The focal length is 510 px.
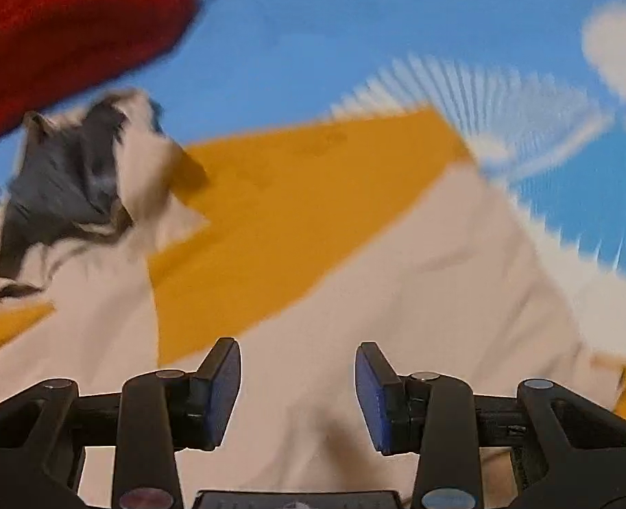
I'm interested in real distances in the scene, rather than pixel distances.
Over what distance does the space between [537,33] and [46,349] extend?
1.667ft

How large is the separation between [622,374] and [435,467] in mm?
200

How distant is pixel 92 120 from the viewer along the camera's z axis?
1.516 ft

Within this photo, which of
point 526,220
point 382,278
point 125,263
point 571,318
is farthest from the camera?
point 125,263

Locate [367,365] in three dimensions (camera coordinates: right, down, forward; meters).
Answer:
(0.012, 0.025, 0.114)

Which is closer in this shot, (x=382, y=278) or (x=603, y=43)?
(x=382, y=278)

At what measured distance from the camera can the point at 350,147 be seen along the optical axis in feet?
1.25

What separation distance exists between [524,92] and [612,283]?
0.635 feet

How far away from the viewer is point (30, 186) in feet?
1.30

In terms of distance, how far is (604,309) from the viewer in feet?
0.83

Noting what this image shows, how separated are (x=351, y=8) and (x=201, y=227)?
0.36 m

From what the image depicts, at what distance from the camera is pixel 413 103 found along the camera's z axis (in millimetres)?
412

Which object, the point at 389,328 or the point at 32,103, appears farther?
the point at 32,103

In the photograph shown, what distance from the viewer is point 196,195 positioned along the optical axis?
0.39 meters

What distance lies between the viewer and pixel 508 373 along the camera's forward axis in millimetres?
214

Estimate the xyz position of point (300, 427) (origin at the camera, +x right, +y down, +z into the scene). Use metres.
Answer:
(-0.006, 0.082, 0.233)

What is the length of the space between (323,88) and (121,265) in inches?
9.65

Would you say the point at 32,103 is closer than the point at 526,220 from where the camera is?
No

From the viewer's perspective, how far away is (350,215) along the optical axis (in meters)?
0.33

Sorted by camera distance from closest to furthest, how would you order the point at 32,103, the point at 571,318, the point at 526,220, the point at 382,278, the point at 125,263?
1. the point at 571,318
2. the point at 382,278
3. the point at 526,220
4. the point at 125,263
5. the point at 32,103

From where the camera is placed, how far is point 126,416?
0.256ft

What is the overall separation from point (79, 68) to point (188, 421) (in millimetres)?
663

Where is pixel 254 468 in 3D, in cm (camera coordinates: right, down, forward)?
(-2.8, 10.2, 23.0)
